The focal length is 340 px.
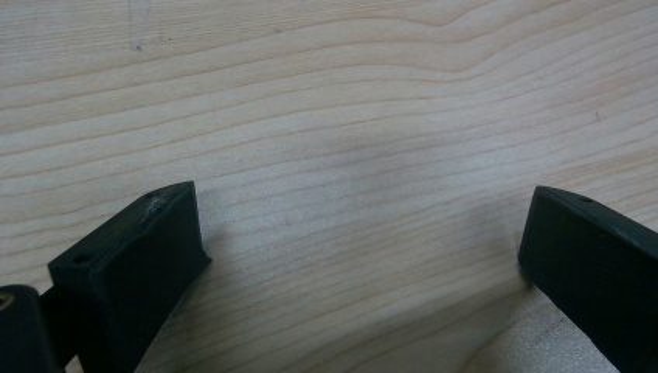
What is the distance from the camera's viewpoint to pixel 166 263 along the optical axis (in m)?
0.071

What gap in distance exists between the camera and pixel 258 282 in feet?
0.312

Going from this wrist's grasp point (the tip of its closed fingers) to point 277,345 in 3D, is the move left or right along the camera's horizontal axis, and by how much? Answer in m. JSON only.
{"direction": "left", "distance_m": 0.023}

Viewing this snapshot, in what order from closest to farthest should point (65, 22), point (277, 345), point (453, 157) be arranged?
point (277, 345) → point (453, 157) → point (65, 22)

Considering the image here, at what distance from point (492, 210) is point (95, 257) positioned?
10.2 cm

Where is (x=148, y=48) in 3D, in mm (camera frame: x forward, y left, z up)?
(130, 70, 54)

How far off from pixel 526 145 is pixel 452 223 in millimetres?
41

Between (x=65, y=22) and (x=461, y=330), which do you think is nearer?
(x=461, y=330)

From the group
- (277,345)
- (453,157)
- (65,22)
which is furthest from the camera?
(65,22)

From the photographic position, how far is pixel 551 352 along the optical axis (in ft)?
0.288

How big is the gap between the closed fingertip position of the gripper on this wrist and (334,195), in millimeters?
12

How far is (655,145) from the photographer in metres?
0.114

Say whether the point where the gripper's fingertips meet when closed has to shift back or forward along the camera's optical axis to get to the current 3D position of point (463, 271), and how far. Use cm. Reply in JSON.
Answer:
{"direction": "back", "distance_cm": 1.7}

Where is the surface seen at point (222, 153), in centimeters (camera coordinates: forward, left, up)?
(11.2, 3.5, 1.1)

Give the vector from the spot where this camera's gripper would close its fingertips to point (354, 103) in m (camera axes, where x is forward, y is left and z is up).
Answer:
(0.007, 0.000, 0.037)

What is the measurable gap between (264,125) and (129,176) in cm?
4.6

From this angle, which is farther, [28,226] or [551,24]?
[551,24]

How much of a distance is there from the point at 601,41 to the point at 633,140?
47 mm

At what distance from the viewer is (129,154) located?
11.1 centimetres

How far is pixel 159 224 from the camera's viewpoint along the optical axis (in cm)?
6.9

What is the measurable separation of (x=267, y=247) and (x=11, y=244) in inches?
2.94

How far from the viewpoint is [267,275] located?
0.314ft

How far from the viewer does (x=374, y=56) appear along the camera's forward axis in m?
0.130

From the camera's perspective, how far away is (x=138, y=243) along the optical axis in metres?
0.063

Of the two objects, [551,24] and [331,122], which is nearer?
[331,122]

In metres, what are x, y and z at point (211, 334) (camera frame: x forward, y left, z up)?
(0.089, 0.031, -0.039)

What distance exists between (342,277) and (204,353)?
4.1 centimetres
